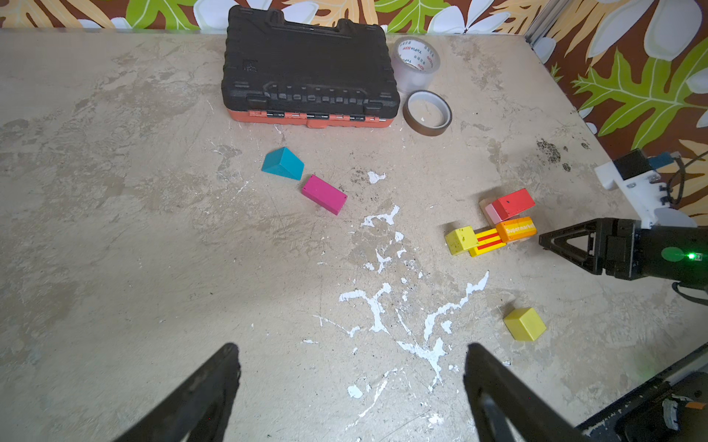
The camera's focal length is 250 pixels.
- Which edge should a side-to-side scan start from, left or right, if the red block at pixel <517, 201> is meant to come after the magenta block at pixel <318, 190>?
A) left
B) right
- A
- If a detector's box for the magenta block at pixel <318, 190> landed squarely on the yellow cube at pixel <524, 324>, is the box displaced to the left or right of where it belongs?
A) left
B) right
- B
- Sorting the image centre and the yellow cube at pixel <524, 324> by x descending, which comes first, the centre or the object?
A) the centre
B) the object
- B
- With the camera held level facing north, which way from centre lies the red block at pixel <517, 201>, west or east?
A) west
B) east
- B
